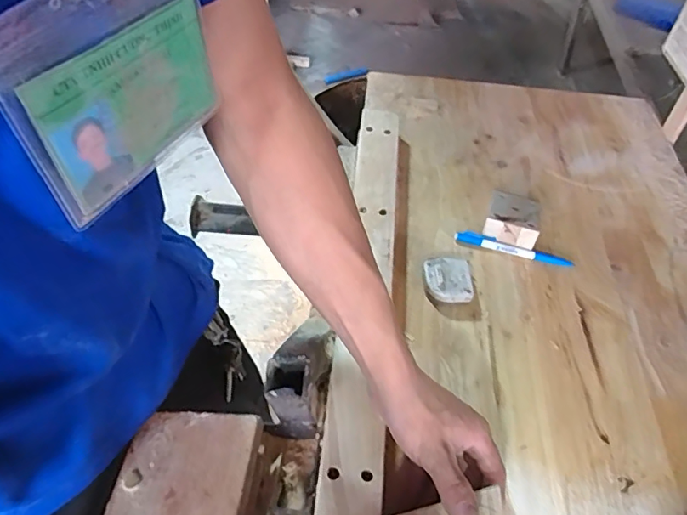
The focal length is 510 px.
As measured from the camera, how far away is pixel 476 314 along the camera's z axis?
0.524 metres

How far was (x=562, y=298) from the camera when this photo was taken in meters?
0.540

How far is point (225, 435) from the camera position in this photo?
406 mm

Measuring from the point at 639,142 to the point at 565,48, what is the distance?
208.4cm

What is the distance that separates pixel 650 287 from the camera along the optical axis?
555 mm

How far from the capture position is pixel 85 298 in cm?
28.1

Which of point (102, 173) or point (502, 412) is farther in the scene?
point (502, 412)

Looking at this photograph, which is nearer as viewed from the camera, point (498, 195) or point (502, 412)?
point (502, 412)

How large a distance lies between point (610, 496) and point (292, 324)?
1.044 meters

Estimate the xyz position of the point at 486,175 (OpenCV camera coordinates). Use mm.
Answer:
(195, -111, 671)

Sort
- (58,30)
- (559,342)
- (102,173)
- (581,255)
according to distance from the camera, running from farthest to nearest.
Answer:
(581,255), (559,342), (102,173), (58,30)

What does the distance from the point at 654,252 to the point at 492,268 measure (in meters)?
0.213

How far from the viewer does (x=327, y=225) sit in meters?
0.363

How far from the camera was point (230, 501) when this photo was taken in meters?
0.375

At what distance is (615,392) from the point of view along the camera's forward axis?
0.469 meters

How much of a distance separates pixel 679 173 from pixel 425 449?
58.9 cm

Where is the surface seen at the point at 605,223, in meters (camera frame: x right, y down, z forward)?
(0.334, -0.043, 0.618)

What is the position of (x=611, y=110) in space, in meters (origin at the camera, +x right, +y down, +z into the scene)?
(0.435, -0.238, 0.788)

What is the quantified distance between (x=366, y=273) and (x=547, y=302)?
0.271m

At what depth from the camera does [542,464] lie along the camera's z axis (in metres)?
0.425

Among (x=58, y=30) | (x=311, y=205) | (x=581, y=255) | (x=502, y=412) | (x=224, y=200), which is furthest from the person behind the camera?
(x=224, y=200)

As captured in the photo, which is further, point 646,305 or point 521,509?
point 646,305

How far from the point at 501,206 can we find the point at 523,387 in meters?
0.227
